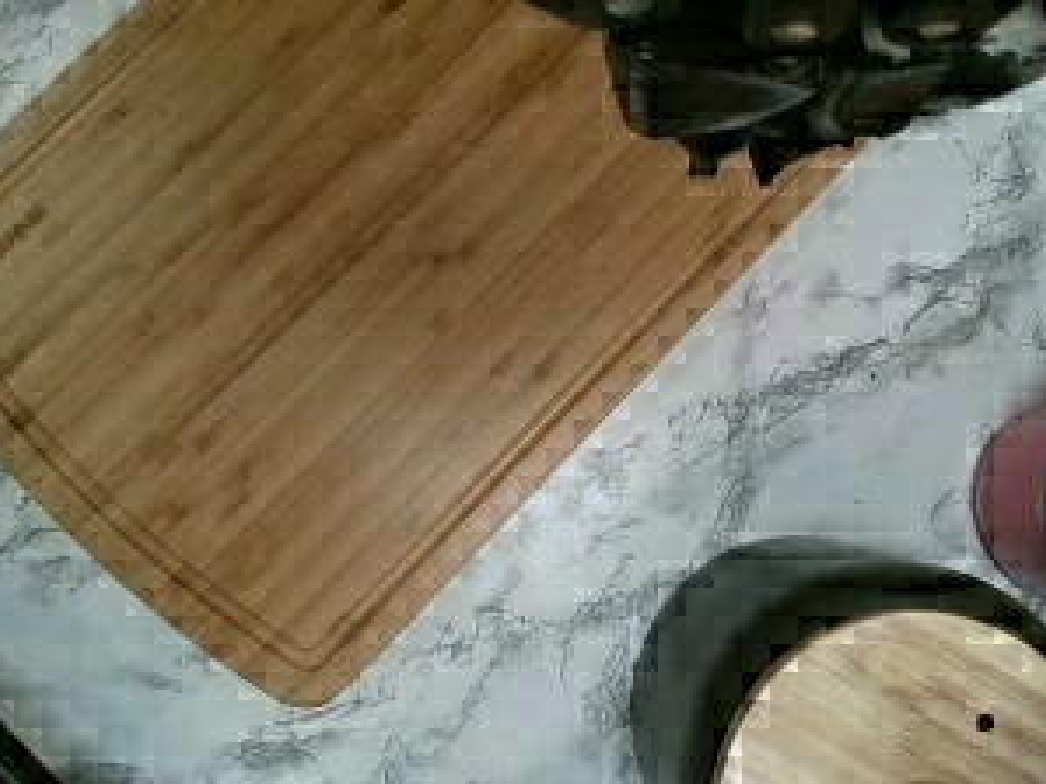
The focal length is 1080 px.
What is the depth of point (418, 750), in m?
0.498
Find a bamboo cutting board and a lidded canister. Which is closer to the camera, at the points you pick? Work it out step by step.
Bamboo cutting board: pixel (295, 313), depth: about 50.3 cm
Lidded canister: pixel (921, 694), depth: about 36.8 cm
Compare the depths: 36.8 < 50.3
Closer: lidded canister
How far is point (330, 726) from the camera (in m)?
0.496
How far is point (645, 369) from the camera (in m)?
0.519
